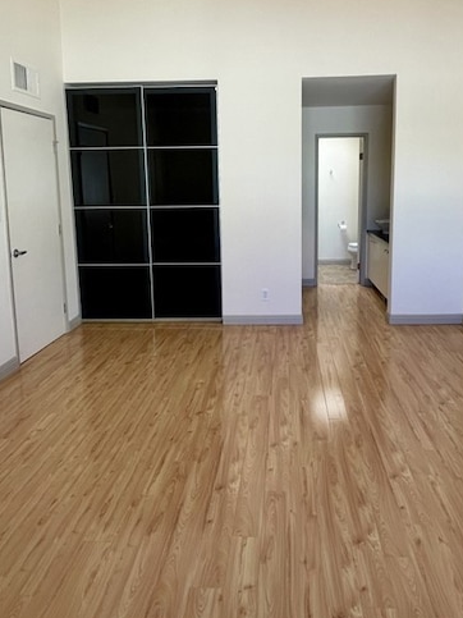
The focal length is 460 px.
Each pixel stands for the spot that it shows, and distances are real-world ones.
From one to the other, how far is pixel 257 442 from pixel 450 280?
2862 millimetres

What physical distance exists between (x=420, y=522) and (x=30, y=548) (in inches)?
68.6

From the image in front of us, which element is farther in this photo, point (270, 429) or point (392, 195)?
point (392, 195)

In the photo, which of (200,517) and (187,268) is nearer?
(200,517)

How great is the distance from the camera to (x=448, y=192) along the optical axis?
4251mm

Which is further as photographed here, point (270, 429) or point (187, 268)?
point (187, 268)

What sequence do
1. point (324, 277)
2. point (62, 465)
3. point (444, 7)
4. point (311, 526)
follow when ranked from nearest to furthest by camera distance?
point (311, 526) → point (62, 465) → point (444, 7) → point (324, 277)

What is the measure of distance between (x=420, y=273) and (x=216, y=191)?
2242mm

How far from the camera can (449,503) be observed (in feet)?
7.63

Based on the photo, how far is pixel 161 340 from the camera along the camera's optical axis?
15.2ft

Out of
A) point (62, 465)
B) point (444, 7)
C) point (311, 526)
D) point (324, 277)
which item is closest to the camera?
point (311, 526)

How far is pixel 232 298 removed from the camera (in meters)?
4.86

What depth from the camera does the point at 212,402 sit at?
3.40 m

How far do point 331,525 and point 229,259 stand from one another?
295 centimetres

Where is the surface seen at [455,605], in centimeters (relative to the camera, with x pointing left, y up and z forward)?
(-84, -107, 183)

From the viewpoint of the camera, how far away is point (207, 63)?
4.15 metres

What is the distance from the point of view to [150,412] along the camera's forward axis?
131 inches

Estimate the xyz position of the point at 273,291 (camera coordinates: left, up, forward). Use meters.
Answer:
(-0.45, 0.22, 4.78)

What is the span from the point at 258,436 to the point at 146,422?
30.6 inches

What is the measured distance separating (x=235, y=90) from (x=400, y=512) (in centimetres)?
371

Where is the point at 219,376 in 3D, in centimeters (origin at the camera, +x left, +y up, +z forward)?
(8, -50, 377)

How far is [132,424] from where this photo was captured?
126 inches

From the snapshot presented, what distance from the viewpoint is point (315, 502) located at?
238 centimetres
